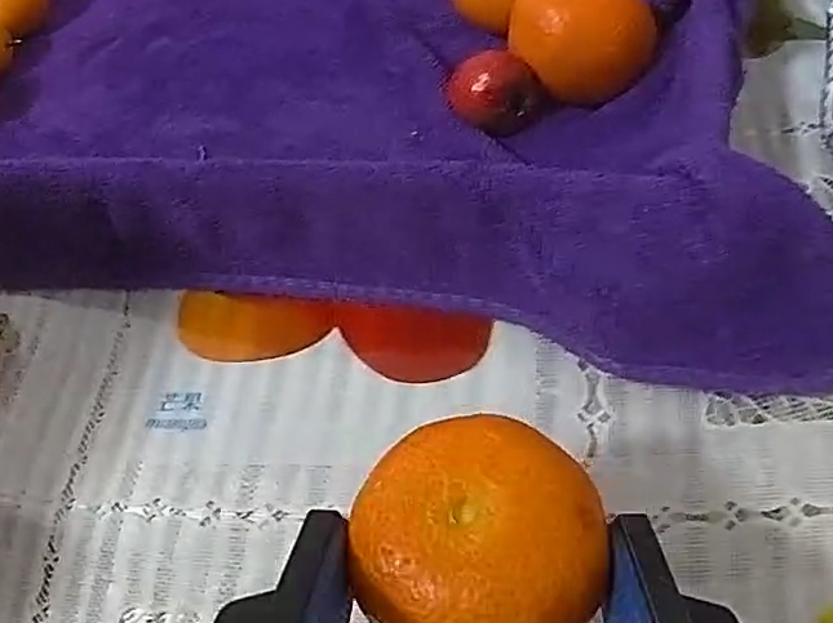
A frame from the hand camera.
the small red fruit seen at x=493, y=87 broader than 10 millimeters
yep
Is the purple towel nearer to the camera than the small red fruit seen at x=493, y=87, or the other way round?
the small red fruit
